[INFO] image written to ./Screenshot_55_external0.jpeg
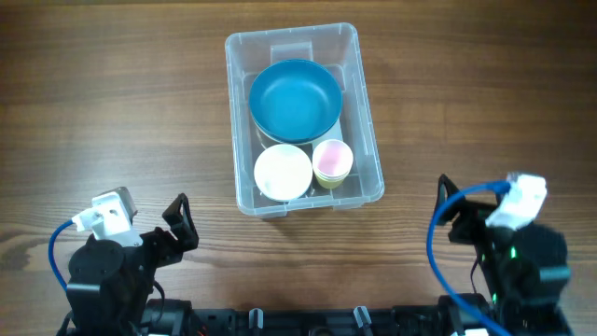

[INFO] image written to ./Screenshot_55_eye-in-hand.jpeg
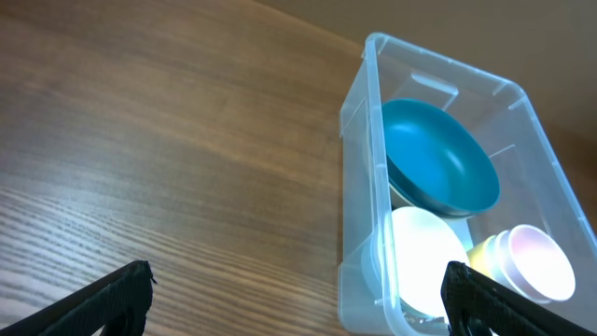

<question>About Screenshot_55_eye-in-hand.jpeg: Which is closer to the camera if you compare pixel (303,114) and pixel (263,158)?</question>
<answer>Closer: pixel (263,158)</answer>
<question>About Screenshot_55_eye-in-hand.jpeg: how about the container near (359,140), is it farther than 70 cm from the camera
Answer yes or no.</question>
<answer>no</answer>
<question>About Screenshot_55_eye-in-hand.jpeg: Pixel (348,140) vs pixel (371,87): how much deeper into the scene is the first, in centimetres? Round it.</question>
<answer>Just about 9 cm.</answer>
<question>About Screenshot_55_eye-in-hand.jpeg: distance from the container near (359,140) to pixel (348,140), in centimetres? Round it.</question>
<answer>Straight line: 5 cm.</answer>
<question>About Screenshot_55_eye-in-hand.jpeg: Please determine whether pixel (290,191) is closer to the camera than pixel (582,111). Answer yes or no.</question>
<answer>yes</answer>
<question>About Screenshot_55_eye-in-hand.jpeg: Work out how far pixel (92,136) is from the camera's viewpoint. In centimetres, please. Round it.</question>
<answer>Somewhere near 36 cm.</answer>
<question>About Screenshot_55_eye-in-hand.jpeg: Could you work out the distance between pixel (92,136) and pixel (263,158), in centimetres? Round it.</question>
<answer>roughly 21 cm</answer>
